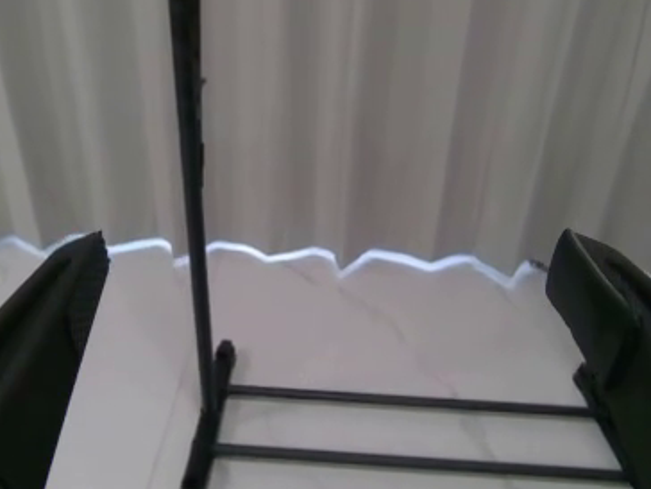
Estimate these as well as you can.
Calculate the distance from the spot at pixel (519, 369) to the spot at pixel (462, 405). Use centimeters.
18 cm
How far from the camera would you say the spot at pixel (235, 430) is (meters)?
0.99 m
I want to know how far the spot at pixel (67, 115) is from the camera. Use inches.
52 in
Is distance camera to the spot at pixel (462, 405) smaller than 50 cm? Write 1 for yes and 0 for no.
0
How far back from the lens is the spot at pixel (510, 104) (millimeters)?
1329 mm
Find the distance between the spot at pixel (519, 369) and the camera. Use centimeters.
119 cm
